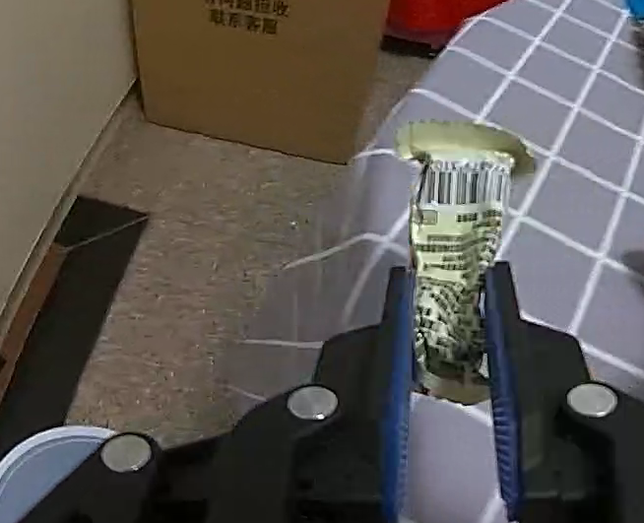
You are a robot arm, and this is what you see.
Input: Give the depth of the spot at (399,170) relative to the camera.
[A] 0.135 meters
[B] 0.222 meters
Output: B
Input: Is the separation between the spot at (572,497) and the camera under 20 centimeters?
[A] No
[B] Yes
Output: B
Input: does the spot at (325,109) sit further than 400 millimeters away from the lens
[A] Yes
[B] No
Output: A
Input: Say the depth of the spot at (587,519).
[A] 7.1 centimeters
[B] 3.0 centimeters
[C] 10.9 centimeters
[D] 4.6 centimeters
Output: A
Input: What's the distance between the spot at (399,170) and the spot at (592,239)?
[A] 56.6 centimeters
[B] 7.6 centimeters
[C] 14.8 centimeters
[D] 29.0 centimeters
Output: B
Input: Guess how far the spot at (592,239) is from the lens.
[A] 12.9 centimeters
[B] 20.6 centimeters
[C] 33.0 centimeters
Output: B
